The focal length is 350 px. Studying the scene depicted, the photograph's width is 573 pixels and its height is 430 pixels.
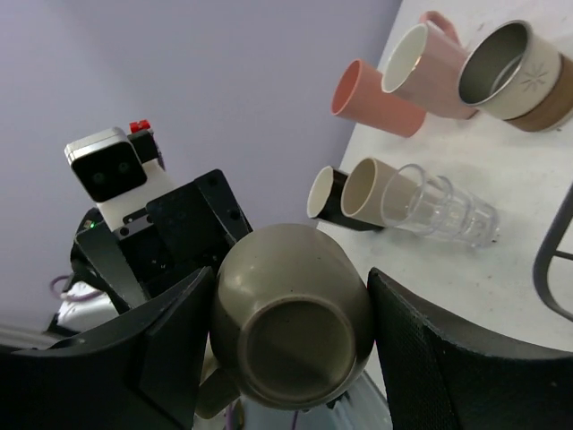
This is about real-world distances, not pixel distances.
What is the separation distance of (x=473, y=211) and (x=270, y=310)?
0.294m

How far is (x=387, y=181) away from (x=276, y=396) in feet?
1.082

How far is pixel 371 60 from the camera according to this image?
31.48 inches

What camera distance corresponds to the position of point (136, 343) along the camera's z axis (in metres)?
0.069

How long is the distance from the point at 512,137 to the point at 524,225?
0.103 metres

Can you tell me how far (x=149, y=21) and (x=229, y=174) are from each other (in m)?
0.333

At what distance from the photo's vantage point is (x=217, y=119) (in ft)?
2.465

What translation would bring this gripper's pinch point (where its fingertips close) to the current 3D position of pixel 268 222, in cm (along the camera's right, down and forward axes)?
(-5.9, -1.3, 68.2)

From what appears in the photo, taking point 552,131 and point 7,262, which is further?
point 7,262

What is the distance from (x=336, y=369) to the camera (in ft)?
0.360

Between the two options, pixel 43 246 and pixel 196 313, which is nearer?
pixel 196 313

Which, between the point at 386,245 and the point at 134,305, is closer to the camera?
the point at 134,305

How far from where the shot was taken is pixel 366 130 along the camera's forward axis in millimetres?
716

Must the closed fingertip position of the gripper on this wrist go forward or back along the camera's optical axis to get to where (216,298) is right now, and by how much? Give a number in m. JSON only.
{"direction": "back", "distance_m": 0.030}

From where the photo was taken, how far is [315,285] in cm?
10.7

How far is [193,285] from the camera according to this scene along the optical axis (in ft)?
0.368

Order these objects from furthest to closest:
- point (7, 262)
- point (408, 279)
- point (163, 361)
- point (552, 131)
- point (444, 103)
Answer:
point (7, 262) > point (408, 279) > point (444, 103) > point (552, 131) > point (163, 361)

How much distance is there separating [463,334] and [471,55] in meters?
0.355

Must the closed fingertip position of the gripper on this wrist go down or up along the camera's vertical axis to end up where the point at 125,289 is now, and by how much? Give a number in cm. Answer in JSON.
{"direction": "down", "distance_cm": 2.2}

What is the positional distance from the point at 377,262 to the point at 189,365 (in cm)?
46.2

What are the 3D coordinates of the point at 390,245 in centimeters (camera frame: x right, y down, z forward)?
(14.2, 3.6, 51.5)

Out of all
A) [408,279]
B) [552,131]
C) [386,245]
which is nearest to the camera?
[552,131]

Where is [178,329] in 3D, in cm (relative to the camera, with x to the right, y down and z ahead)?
(-3.0, 2.9, 9.3)

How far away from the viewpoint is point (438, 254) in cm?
41.7

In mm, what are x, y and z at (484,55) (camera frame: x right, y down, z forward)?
(185, -160, 338)

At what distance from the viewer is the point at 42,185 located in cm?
70.0

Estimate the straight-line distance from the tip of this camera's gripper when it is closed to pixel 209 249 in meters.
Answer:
0.099
